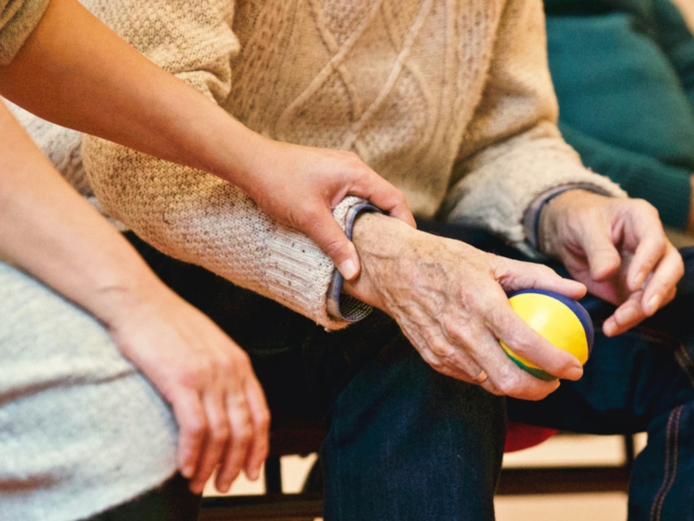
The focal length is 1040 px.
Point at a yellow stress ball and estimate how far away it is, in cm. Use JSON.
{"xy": [553, 326], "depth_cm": 64.4}
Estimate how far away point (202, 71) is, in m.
0.724
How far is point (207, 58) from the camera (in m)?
0.724
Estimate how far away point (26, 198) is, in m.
0.562
